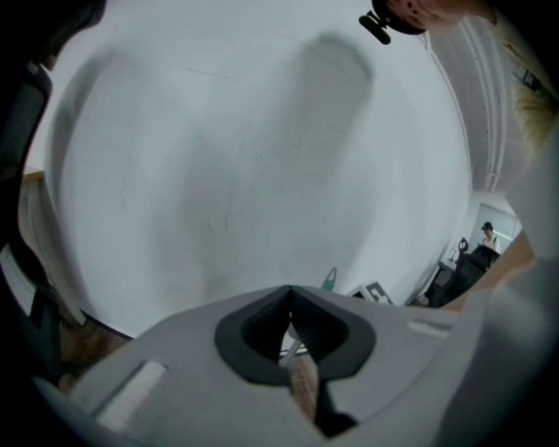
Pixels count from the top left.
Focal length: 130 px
<question>From the spot at (x=278, y=114), how far is the spot at (x=212, y=215)?
1) 105 millimetres
2) 230 millimetres</question>
<answer>2) 230 millimetres</answer>
<question>Tell me how far into the scene the spot at (x=379, y=150) sits, measured from the camera.
1) 160 millimetres
2) 292 millimetres
3) 88 millimetres</question>
<answer>2) 292 millimetres</answer>
<question>Where along the depth axis is the spot at (x=278, y=114), counting from the camera?
1) 56 millimetres
2) 108 millimetres
3) 29 millimetres
4) 208 millimetres</question>
<answer>4) 208 millimetres</answer>
